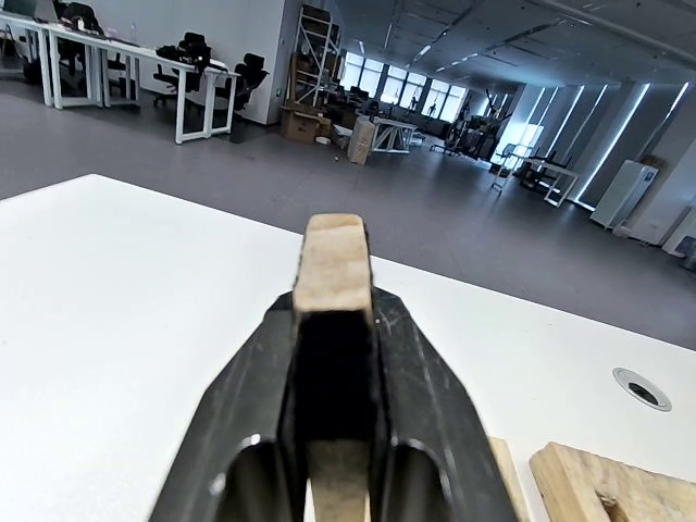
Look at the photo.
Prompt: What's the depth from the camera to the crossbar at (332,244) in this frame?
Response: 7.5 centimeters

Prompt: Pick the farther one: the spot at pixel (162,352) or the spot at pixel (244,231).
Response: the spot at pixel (244,231)

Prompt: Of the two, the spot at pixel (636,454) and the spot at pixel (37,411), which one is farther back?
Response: the spot at pixel (636,454)

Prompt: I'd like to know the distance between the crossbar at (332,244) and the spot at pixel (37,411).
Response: 20.3 centimeters

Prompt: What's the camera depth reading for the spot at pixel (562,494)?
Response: 19.4 centimeters

